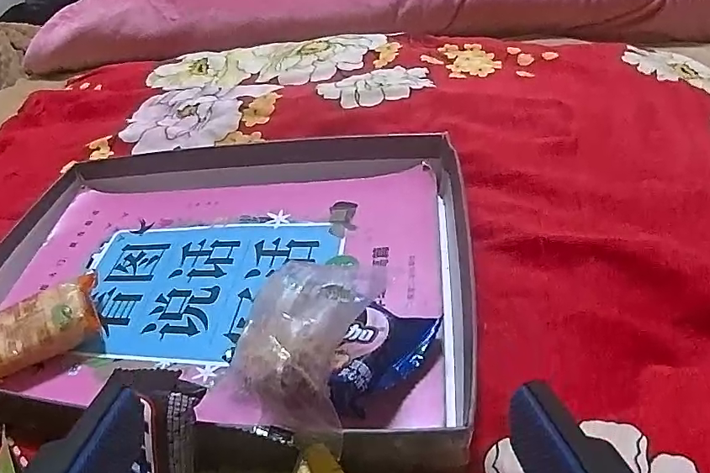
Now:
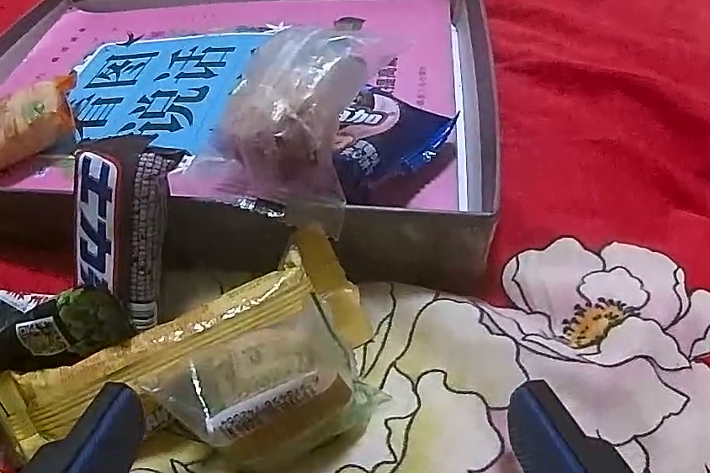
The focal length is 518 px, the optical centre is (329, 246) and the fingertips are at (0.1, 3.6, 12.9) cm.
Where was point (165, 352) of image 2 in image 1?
out of view
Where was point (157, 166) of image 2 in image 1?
[184, 404]
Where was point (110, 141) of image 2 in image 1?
[142, 372]
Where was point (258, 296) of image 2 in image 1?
out of view
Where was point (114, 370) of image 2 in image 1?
out of view
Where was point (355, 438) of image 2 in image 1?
out of view
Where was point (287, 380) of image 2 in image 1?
out of view
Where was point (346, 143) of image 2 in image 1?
[342, 362]
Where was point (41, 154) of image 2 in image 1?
[72, 351]
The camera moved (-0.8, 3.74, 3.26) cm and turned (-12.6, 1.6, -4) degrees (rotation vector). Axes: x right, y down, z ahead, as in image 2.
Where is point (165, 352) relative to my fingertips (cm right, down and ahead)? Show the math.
Same point in image 1: out of view, so can't triangulate
Depth by eye ≈ 13.2 cm
Right of the camera ≈ -4.4 cm
Down from the camera ≈ 2.8 cm
Offset = (right, down, depth) − fingertips = (-4.4, 2.8, 13.2) − (0.1, 3.6, 12.9) = (-4.5, -0.8, 0.3) cm
Would the fingertips close on that exact spot? maybe
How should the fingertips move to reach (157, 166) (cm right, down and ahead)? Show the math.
Same point in image 1: (184, 404)
Lens distortion: too large to triangulate
Depth by eye ≈ 14.7 cm
Right of the camera ≈ -5.1 cm
Down from the camera ≈ -2.4 cm
Offset = (right, down, depth) − fingertips = (-5.1, -2.4, 14.7) − (0.1, 3.6, 12.9) = (-5.2, -6.0, 1.8) cm
Would the fingertips close on that exact spot? no
